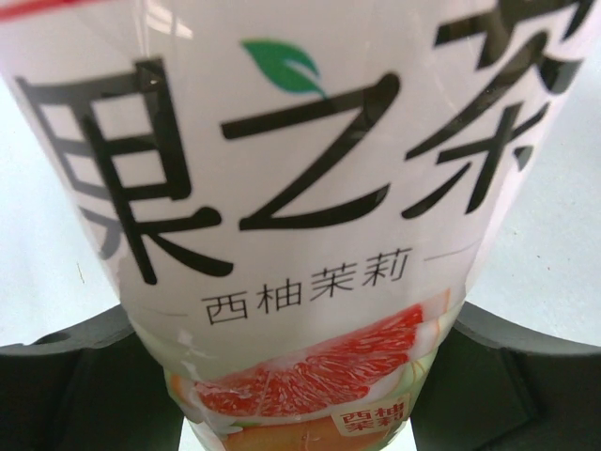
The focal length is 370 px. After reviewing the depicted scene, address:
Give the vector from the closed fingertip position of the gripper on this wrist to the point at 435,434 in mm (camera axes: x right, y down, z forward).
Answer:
(39, 40, -47)

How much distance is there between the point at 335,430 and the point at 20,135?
57.3cm

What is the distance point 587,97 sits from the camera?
0.286 meters

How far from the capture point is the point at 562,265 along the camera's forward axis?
0.267 metres

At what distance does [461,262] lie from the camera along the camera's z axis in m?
0.069

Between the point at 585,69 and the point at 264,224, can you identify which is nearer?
the point at 264,224

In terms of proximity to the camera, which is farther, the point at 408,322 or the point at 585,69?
the point at 585,69

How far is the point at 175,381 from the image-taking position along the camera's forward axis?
3.11 inches

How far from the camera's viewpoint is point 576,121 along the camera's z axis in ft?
0.933

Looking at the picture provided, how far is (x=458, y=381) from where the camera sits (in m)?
0.087

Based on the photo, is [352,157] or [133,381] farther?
[133,381]

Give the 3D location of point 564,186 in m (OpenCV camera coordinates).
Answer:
(0.199, -0.032, 0.277)

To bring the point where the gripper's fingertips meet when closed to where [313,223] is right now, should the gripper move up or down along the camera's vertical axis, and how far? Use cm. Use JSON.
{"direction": "up", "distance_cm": 1.8}

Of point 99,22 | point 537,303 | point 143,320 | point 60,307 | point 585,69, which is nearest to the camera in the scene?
point 99,22

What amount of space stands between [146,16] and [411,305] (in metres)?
0.062

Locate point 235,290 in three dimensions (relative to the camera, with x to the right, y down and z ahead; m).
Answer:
(-0.011, 0.010, 0.060)

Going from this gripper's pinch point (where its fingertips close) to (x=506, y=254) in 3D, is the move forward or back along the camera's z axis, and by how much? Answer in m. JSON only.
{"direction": "forward", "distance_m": 0.130}

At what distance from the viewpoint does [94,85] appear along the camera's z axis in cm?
4.3

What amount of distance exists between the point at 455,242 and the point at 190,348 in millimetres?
53

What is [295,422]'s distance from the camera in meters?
0.081

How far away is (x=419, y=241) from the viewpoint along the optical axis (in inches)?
2.39

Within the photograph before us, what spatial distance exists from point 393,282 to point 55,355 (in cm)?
6.0

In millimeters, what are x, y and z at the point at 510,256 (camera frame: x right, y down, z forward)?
(158, 22, 278)

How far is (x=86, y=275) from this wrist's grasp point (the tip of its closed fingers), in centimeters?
34.2

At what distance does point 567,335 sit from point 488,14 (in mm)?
287

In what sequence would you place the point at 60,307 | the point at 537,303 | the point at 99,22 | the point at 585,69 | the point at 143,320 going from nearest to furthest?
the point at 99,22, the point at 143,320, the point at 537,303, the point at 585,69, the point at 60,307
